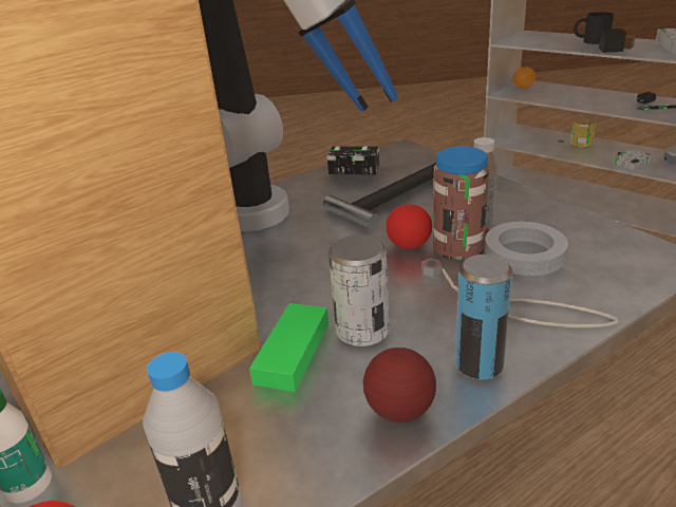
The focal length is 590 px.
**Question:** how much further back is the box @ (353, 160) compared to the bottle @ (188, 437)
(in inches) Roughly is fine. Spell it out.
**Answer:** twenty-seven inches

**Question:** If I drew a straight line from the point at (508, 162) to the box @ (353, 160), how long would it be? (in inches) Roughly is fine. Spell it out.
**Answer:** fifty-two inches

**Question:** For this image, is the jar @ (459, 202) less than 68 inches away from the camera?
**Answer:** yes

**Question:** Depth estimate for the block @ (289, 348), please. (in inches) Roughly is fine. Spell it out.
**Answer:** twenty-seven inches

**Question:** If I drew a straight line from the block @ (289, 348) to the jar @ (459, 202), how long would it be? (in inches) Roughly is fine. Spell it out.
**Answer:** twelve inches

**Question:** Estimate the real-world distance between the point at (56, 130) and the bottle @ (188, 437). (in inches) Roughly is fine. Spell it out.
**Answer:** ten inches

